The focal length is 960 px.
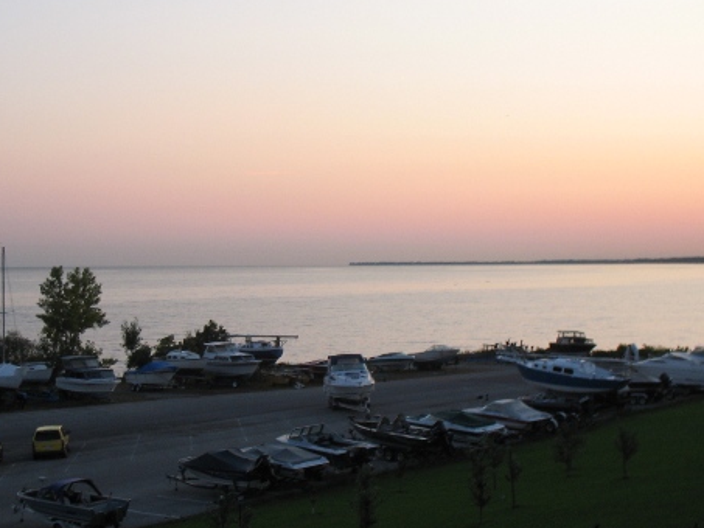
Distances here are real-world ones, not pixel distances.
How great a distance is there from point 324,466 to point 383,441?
424 centimetres

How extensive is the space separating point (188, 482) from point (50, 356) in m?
43.5

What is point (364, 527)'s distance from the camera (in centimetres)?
1658

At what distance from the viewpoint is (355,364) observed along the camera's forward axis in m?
43.7

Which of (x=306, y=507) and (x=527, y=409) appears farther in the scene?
(x=527, y=409)

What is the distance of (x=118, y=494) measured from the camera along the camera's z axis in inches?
1029

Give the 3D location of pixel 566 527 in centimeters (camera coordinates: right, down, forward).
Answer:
(352, 432, 1570)

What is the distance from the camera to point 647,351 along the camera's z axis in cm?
5845

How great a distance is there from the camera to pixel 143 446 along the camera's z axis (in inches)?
1335

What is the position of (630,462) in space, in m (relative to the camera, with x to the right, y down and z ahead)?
(6.66, 4.75, 22.95)

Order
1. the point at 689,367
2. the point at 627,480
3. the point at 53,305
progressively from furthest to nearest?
the point at 53,305 > the point at 689,367 > the point at 627,480

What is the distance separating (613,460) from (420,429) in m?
7.64

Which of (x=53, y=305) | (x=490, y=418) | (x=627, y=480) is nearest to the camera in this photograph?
(x=627, y=480)

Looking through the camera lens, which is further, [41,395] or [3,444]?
[41,395]

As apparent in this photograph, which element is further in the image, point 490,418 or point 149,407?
point 149,407

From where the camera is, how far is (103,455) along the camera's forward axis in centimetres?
3228

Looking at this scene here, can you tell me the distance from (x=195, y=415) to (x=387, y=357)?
22.6m

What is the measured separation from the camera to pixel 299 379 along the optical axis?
181 ft

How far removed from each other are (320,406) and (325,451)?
1547 centimetres

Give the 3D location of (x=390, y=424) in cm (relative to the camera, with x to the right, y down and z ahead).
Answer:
(126, 524, 3123)

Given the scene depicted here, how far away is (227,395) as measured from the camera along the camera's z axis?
48.7 meters

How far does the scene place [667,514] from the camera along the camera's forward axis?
50.3 ft

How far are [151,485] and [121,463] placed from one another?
12.5 feet
